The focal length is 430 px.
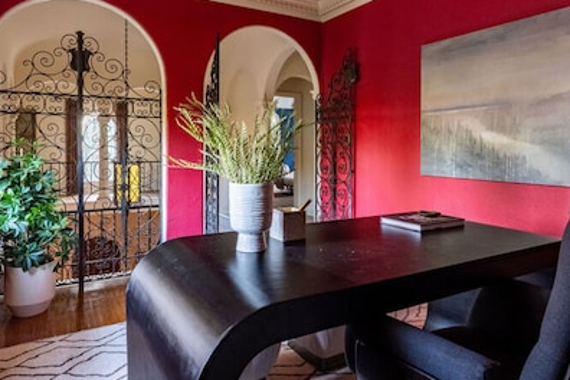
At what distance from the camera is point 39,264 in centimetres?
308

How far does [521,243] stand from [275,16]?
347cm

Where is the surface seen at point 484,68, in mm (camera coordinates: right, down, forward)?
(1393, -851, 2842)

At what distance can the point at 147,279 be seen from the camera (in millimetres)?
1505

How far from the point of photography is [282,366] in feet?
7.92

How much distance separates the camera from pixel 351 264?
141cm

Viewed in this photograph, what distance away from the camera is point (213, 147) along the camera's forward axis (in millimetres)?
1531

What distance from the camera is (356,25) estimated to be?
4.10m

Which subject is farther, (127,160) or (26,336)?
(127,160)

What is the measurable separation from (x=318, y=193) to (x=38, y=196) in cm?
274

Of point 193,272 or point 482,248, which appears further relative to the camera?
point 482,248

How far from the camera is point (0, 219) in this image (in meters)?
3.01

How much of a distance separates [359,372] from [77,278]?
3.37 m

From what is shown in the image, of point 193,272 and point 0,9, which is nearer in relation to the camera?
point 193,272

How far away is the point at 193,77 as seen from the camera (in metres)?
3.95

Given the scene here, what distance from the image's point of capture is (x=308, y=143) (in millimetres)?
6557

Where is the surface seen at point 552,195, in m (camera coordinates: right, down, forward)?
(1.63, 0.03, 2.53)

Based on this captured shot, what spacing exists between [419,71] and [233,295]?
2872mm

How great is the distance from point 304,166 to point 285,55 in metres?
1.71

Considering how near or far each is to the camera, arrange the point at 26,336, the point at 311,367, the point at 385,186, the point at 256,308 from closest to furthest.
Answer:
the point at 256,308
the point at 311,367
the point at 26,336
the point at 385,186

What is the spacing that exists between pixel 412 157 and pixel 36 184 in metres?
2.89

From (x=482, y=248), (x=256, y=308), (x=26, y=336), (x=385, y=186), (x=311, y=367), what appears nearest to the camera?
(x=256, y=308)

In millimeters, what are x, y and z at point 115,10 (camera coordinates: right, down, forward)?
(-1445, -1546, 3614)
